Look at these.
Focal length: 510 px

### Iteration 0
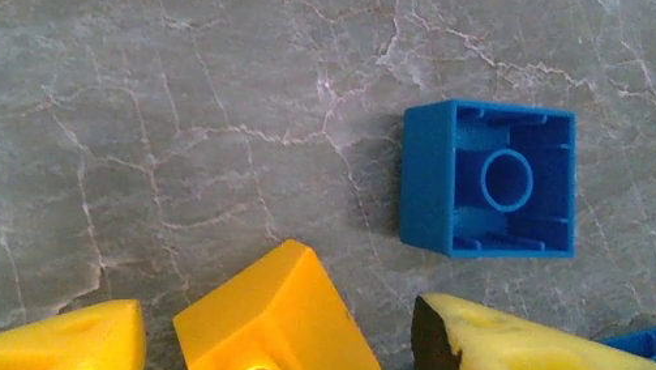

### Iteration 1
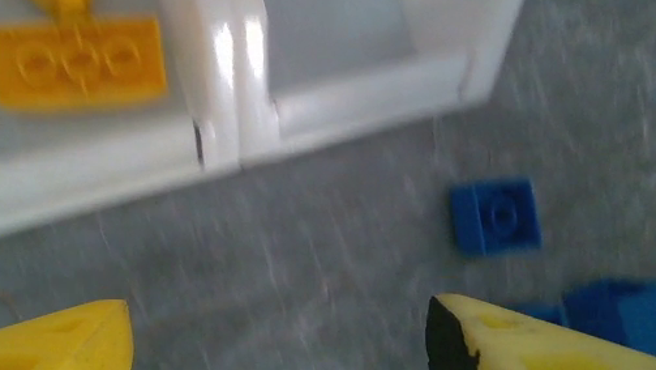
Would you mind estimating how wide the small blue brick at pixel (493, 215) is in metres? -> Close to 0.038 metres.
